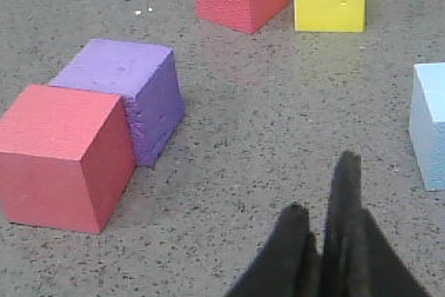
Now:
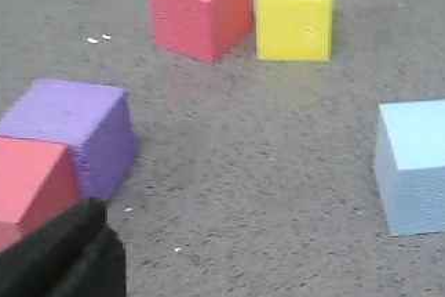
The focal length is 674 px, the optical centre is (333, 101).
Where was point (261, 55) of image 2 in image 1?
[297, 26]
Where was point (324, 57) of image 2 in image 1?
[358, 28]
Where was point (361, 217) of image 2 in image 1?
[397, 173]
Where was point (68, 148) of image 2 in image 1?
[122, 98]
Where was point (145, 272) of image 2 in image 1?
[194, 217]
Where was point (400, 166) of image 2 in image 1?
[435, 119]
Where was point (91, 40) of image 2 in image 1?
[136, 12]
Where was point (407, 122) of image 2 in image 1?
[441, 79]
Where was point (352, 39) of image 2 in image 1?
[386, 12]
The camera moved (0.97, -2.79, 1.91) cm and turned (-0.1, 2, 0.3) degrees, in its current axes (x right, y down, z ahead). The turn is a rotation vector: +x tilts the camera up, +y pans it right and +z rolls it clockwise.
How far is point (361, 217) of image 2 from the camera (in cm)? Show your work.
Same point in image 1: (397, 173)
Lens distortion: small
With the camera's turn undone = (397, 173) rotated by (0.1, -2, -0.3) degrees = (374, 171)
Shift in y = 171 - 217 = -46 px
Pixels from centre = 171 - 101 = 70 px
Depth = (focal length * move down - pixels from centre * move ahead) / shift = (674 * (-2.79) - 70 * 1.91) / (-46) = (-1880.46 - 133.7) / (-46) = -2014.16 / (-46) = 43.8 cm
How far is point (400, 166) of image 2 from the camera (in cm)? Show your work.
Same point in image 1: (435, 119)
Lens distortion: small
With the camera's turn undone = (435, 119) rotated by (0.1, -2, -0.3) degrees = (411, 117)
Shift in y = 117 - 166 = -49 px
Pixels from centre = 117 - 101 = 16 px
Depth = (focal length * move down - pixels from centre * move ahead) / shift = (674 * (-2.79) - 16 * 1.91) / (-49) = (-1880.46 - 30.56) / (-49) = -1911.02 / (-49) = 39.0 cm
